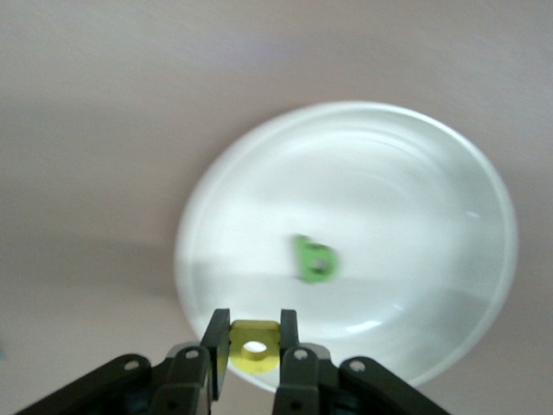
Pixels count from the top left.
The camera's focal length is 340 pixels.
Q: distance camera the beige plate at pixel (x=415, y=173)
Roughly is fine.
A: 21 cm
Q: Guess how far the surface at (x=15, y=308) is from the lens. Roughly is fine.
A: 23 cm
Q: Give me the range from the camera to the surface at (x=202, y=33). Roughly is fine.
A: 18 cm
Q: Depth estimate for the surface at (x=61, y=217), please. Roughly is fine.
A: 22 cm
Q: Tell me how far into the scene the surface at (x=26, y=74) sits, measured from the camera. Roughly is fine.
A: 19 cm
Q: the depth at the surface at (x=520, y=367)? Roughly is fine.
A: 26 cm
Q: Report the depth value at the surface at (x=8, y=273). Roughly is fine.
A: 23 cm
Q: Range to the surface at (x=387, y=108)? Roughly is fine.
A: 18 cm
